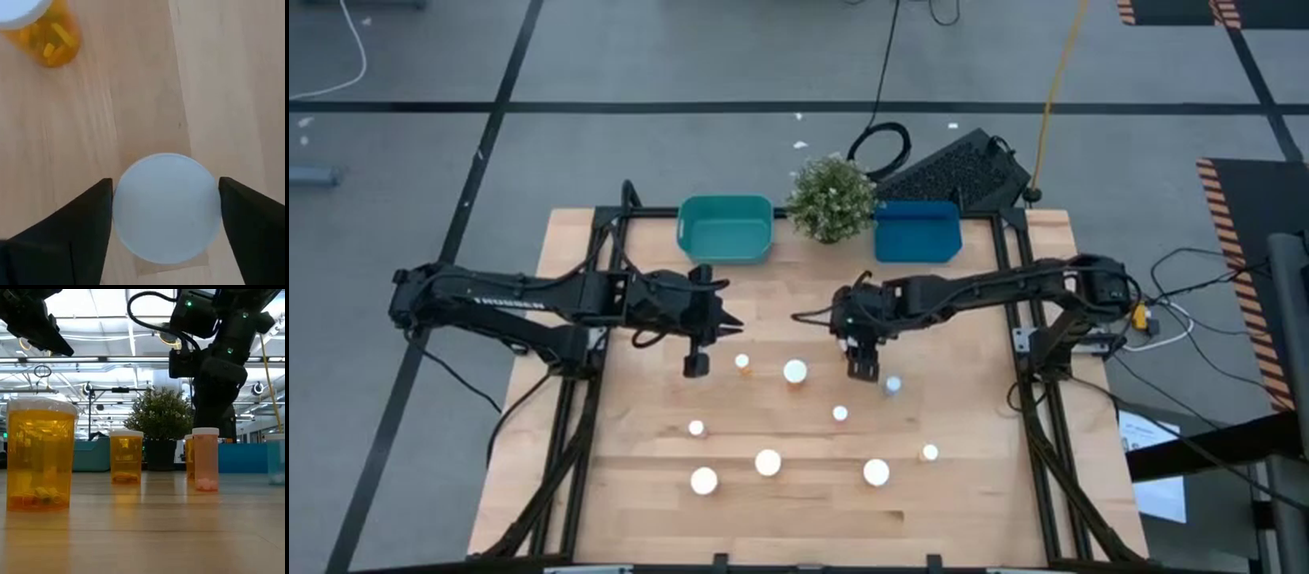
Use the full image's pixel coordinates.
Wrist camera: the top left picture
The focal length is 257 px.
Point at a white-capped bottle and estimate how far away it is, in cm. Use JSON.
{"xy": [164, 207], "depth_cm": 10.3}
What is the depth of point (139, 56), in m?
0.173
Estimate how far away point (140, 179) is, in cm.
10.4
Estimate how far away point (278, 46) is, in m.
0.173
